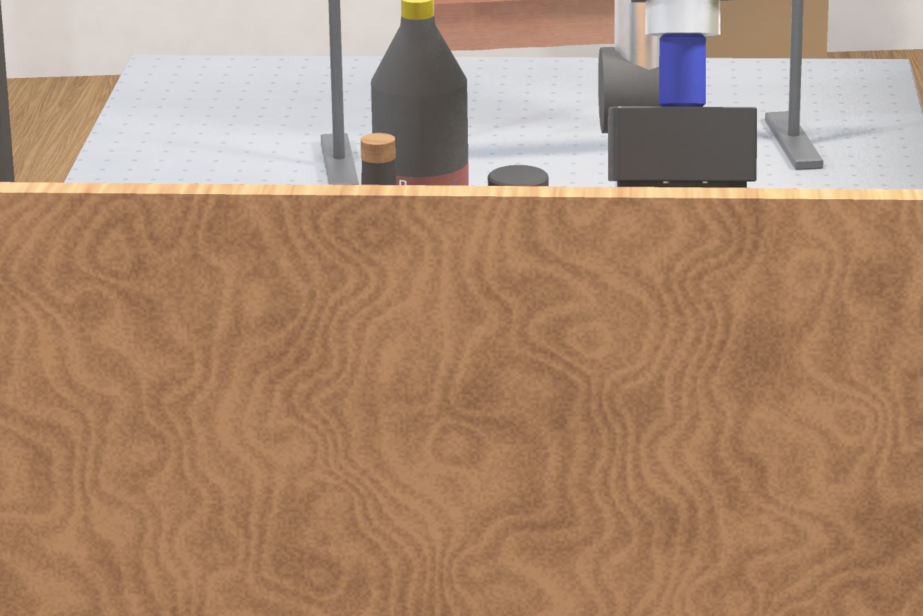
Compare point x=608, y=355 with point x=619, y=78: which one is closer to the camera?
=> Point x=608, y=355 is closer to the camera.
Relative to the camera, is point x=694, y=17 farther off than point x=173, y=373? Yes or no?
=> yes
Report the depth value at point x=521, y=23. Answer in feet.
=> Somewhere near 10 ft.
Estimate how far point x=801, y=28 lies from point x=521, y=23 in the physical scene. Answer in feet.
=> roughly 1 ft
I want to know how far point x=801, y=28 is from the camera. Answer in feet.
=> The camera is 10 ft from point x=801, y=28.
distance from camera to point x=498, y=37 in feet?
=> Roughly 10 ft.
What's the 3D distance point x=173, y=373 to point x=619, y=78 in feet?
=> I'd say 3 ft.
